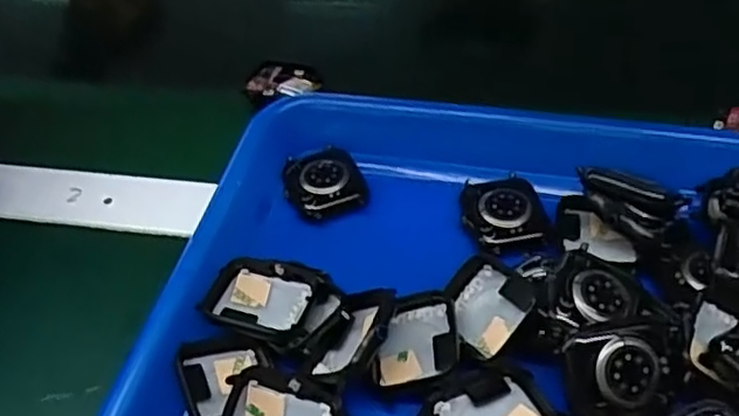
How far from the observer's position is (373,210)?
351 mm

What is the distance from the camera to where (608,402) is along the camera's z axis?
0.842 feet

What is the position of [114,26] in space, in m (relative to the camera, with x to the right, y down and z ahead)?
(-0.462, -0.329, 1.298)

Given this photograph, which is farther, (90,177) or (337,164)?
(90,177)

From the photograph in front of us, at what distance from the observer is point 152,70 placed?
1.362 metres

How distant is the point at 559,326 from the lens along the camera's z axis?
268mm

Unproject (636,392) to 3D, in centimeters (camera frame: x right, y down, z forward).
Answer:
(9.6, 6.6, 25.7)

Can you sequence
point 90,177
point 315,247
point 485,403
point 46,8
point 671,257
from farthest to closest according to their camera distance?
point 46,8, point 90,177, point 315,247, point 671,257, point 485,403

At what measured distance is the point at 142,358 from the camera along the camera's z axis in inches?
10.64

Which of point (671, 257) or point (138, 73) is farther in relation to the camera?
point (138, 73)

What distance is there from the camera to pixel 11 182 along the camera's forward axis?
0.393 meters

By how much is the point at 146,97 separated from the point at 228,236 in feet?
3.265

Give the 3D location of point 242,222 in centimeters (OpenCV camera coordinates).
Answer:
(-5.8, 0.7, 32.9)

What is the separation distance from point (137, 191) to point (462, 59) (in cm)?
88.6

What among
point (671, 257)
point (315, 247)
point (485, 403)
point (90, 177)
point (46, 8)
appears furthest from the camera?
point (46, 8)

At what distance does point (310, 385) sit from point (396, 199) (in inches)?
4.44

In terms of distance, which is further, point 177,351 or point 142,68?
point 142,68

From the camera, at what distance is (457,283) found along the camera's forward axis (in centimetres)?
29.8

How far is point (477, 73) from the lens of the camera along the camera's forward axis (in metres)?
1.215

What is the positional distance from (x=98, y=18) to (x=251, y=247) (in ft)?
3.667

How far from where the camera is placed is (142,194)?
0.413 metres

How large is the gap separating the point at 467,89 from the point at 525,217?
0.926m

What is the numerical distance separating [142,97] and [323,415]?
3.482 ft
